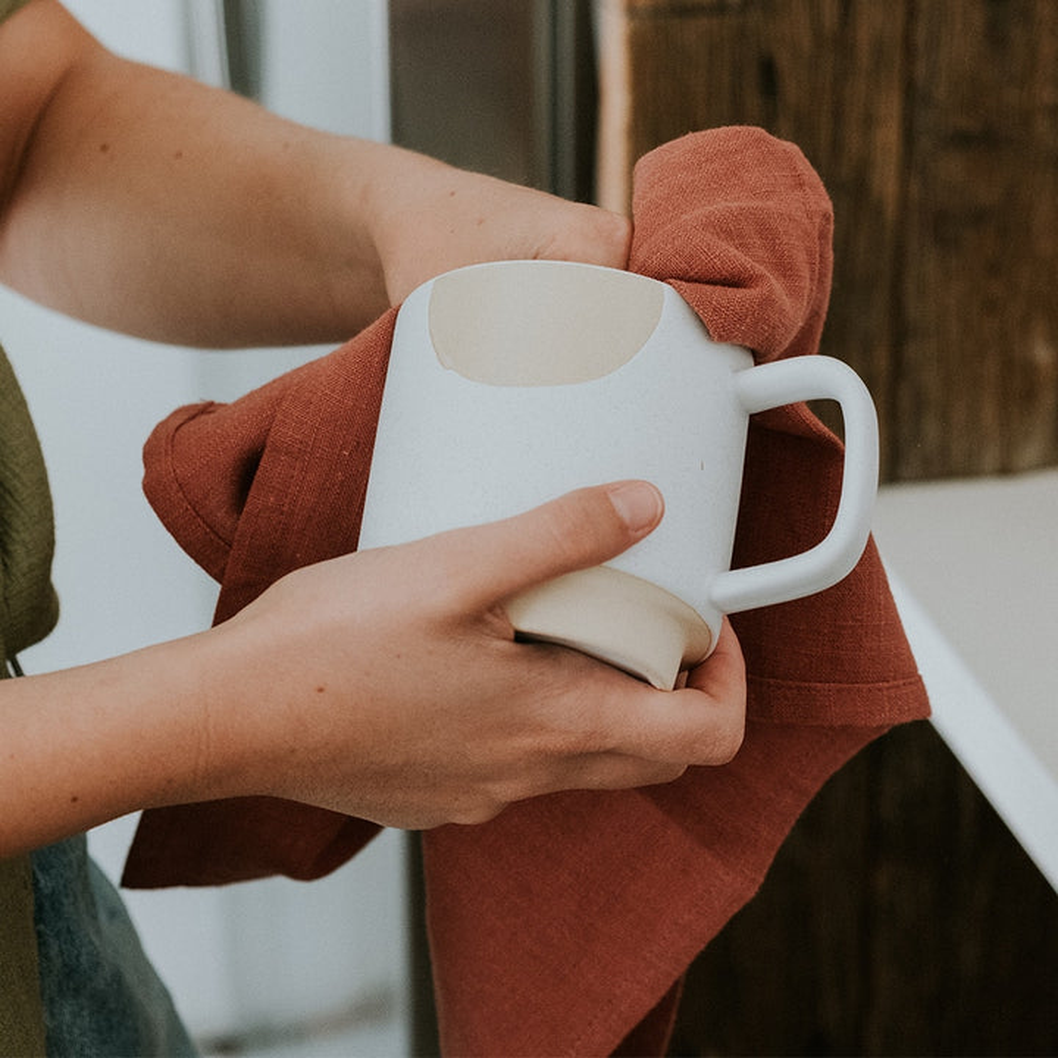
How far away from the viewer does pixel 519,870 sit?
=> 630mm
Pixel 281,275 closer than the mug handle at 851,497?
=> No
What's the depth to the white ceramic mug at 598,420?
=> 461mm
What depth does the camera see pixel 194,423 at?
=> 562mm
